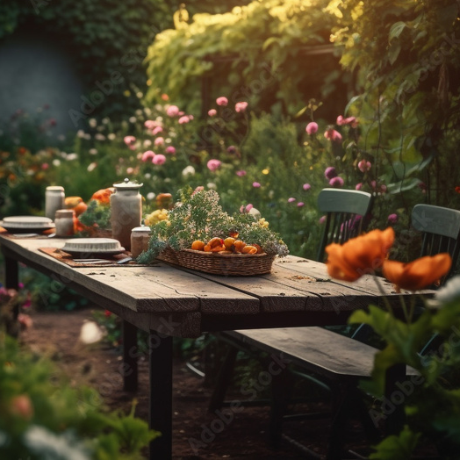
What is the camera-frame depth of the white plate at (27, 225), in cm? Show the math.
Edge pixels: (0, 224), (54, 224)
Real span across the view ≈ 29.3 cm
Apparent span = 54 − 0 = 54 px
Focal length ≈ 770 px
Distance = focal length × real span / apparent span = 770 × 29.3 / 54 = 417.8 cm
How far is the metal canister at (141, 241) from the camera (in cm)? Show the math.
Edge pixels: (140, 225), (137, 257)
Real span across the view ≈ 13.3 cm
Apparent span = √((140 − 137)² + (257 − 225)²) = 32 px
Distance = focal length × real span / apparent span = 770 × 13.3 / 32 = 320.0 cm
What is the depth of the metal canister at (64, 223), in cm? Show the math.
Edge pixels: (64, 208), (64, 237)
Real span across the view ≈ 14.7 cm
Apparent span = 237 − 208 = 29 px
Distance = focal length × real span / apparent span = 770 × 14.7 / 29 = 390.3 cm
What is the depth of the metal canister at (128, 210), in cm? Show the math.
Edge pixels: (127, 178), (126, 250)
Real span across the view ≈ 32.7 cm
Apparent span = √((127 − 126)² + (250 − 178)²) = 72 px
Distance = focal length × real span / apparent span = 770 × 32.7 / 72 = 349.7 cm
